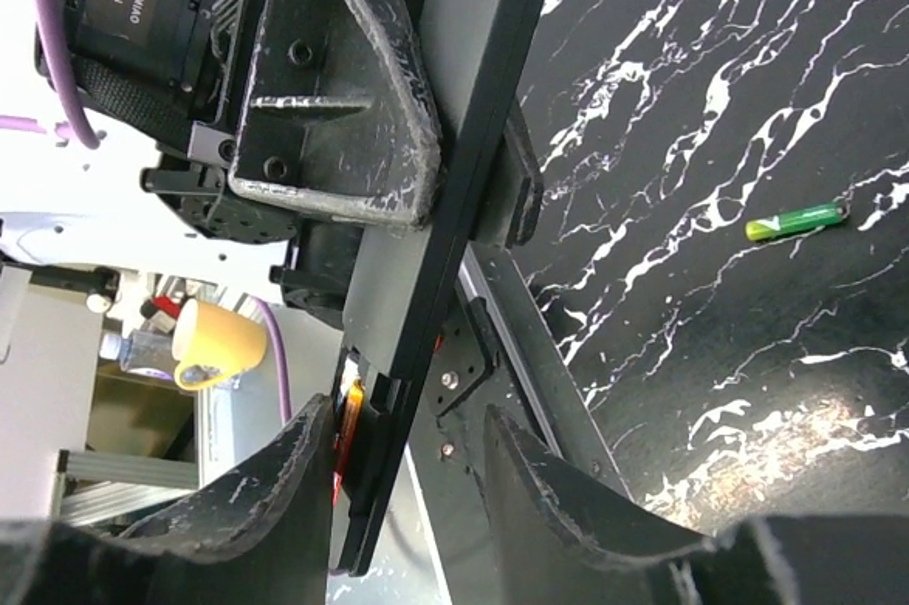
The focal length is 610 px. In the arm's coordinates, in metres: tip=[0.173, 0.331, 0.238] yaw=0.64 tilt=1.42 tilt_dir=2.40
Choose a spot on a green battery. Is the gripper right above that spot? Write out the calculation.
Green battery: pixel (823, 215)
Where the gripper would land: (421, 421)
Error right in the picture ≈ 0.052 m
Error up in the picture ≈ 0.137 m
Picture right, in the arm's axes = (cos(yaw), sin(yaw)) = (cos(0.64), sin(0.64)) = (0.802, 0.597)
Picture up, in the arm's axes = (-sin(yaw), cos(yaw)) = (-0.597, 0.802)
Move = error right × picture right + error up × picture up = 0.052 × (0.802, 0.597) + 0.137 × (-0.597, 0.802) = (-0.040, 0.141) m
New position = tip + move = (0.173, 0.331) + (-0.040, 0.141) = (0.133, 0.472) m
Distance to move = √((-0.040)² + 0.141²) = 0.147 m
Lined up (within 0.02 m)? 0.147 ≥ 0.02, so no
